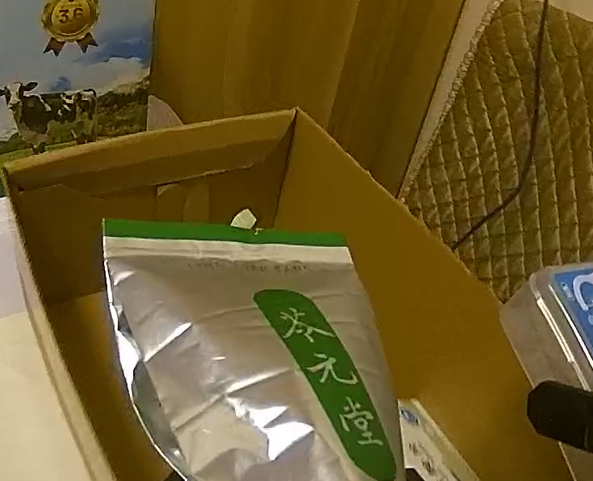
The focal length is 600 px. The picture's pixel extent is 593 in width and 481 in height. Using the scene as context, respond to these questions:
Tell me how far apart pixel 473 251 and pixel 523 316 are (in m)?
0.656

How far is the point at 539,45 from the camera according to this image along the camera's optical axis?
0.695 m

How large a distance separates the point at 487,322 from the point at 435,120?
2.272ft

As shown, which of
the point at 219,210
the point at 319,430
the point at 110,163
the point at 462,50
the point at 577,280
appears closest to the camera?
the point at 319,430

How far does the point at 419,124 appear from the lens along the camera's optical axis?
3.188ft

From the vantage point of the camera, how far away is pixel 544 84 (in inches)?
27.69

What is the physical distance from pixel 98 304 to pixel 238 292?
0.984ft

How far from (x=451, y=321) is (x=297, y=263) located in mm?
199

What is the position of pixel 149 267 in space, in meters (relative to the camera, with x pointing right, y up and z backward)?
(-0.038, -0.007, -0.152)

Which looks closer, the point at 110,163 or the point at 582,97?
the point at 110,163

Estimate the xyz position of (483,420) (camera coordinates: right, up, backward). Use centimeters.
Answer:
(11.1, -10.4, -33.3)

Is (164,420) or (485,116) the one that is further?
(485,116)

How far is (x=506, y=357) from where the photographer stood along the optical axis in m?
0.309

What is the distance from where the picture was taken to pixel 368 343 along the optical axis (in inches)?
6.07

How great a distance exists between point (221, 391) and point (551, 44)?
0.714 metres

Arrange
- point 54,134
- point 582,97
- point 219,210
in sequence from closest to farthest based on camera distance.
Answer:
1. point 219,210
2. point 54,134
3. point 582,97

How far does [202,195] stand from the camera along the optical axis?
0.424 m

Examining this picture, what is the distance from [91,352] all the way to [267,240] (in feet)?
0.860

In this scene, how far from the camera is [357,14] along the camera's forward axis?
0.760 m

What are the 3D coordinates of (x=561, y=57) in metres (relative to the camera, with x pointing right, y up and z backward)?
(0.326, 0.238, -0.678)

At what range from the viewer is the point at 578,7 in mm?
687

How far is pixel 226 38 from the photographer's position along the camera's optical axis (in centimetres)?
68.2

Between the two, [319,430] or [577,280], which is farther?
[577,280]
